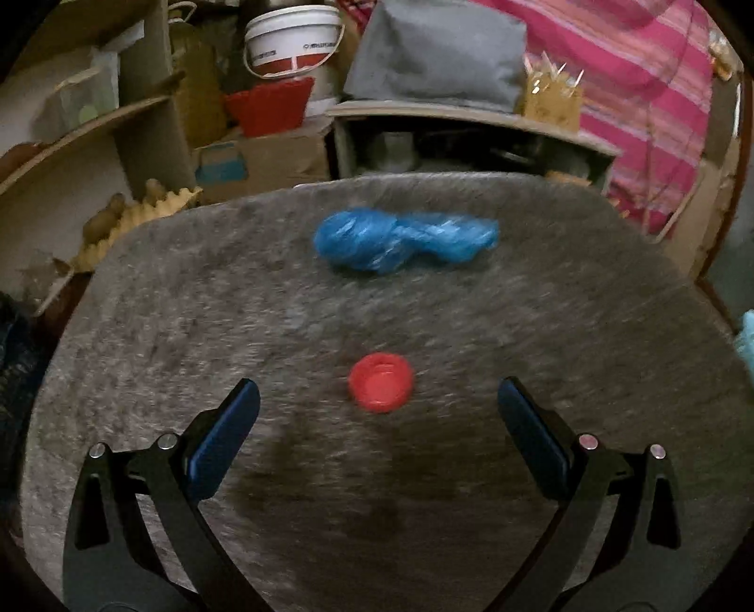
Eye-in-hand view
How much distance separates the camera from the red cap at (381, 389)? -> 13.7 centimeters
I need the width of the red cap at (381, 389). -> 3.2 centimeters
